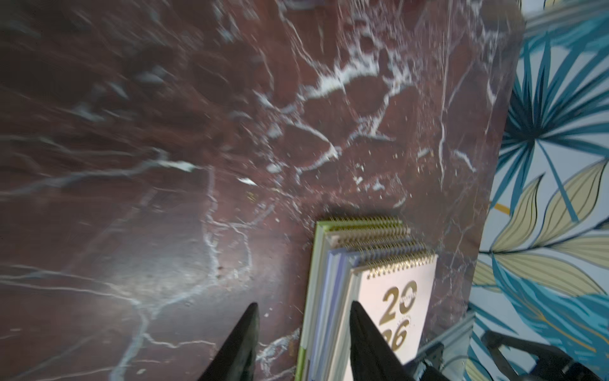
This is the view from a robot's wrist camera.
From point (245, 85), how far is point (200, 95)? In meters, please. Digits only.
0.036
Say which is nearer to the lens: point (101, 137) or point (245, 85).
point (101, 137)
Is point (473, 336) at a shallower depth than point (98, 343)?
Nope
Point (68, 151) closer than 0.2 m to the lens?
Yep
